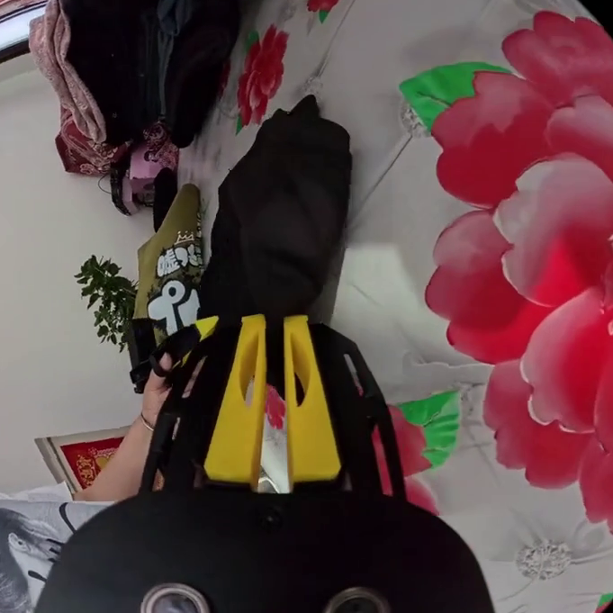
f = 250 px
The straight-line distance between the surface at <81, 401> and the surface at <438, 373> is 1.71 meters.
Between the surface at <91, 209> and the surface at <370, 268>, the one more in the foreground is the surface at <370, 268>.
The depth of the surface at <438, 373> is 0.12 meters.
The depth of the surface at <81, 401> is 1.02 meters.
Of the surface at <366, 148> and the surface at <312, 450>, the one farther from the camera is the surface at <366, 148>.
In camera coordinates, the surface at <361, 503> has a depth of 0.05 meters.
